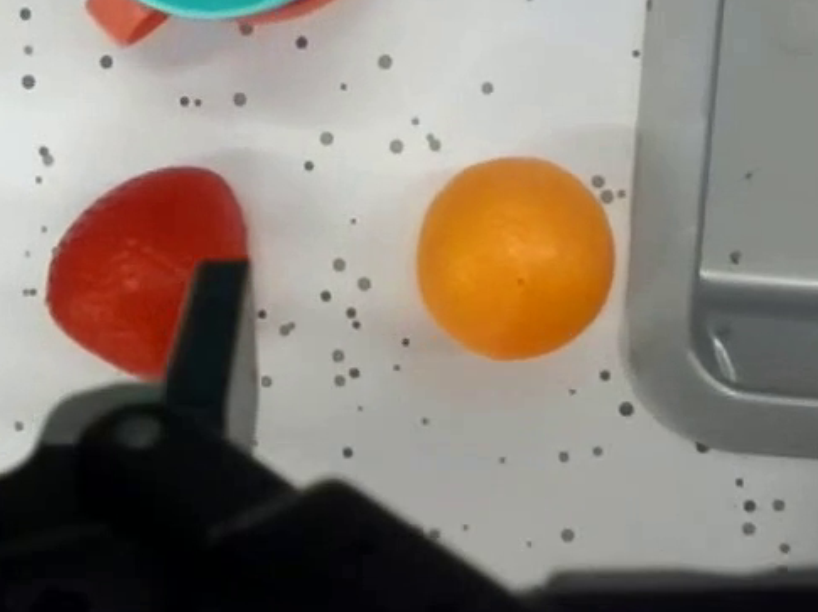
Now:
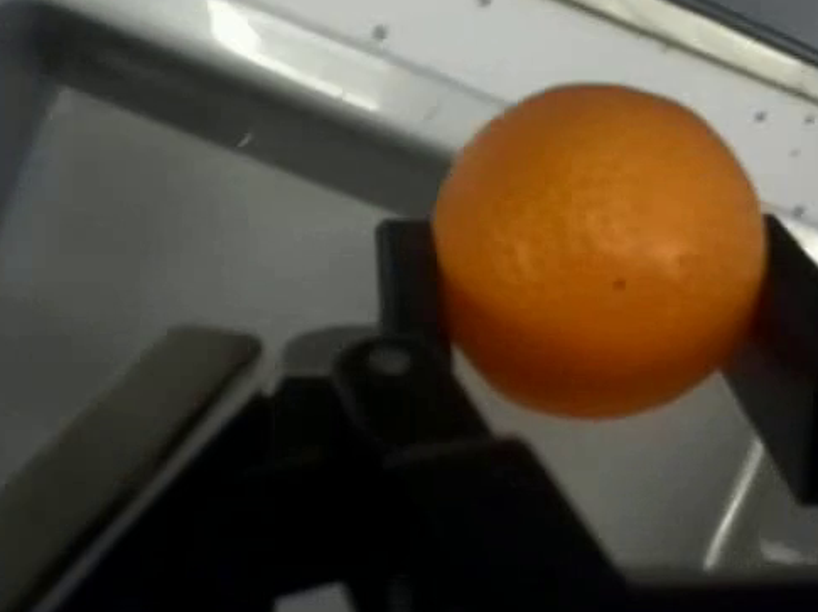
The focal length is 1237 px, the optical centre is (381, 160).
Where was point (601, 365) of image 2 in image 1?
moved
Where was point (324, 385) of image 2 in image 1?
on the gripper
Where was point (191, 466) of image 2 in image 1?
on the gripper
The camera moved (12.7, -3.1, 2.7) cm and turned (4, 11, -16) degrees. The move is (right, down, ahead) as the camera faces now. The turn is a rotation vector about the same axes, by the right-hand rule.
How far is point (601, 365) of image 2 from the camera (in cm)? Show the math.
In image 1: it moved, so can't triangulate
Depth by eye ≈ 14.8 cm
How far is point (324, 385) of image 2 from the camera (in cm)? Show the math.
In image 1: it moves with the camera, so can't triangulate
Depth by eye ≈ 12.8 cm
